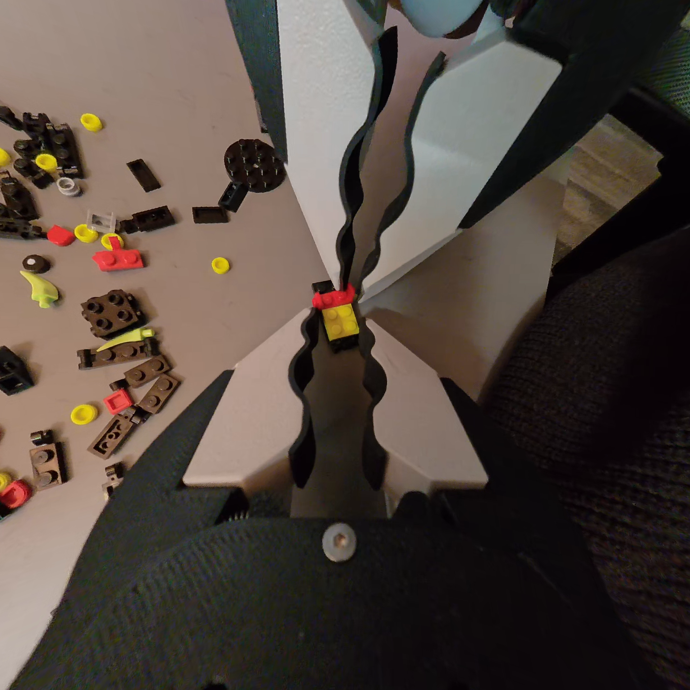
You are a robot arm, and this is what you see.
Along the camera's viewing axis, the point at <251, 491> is 0.063 m out.
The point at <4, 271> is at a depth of 0.123 m.
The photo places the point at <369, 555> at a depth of 0.049 m.
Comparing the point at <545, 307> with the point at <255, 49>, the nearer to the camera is the point at <255, 49>.
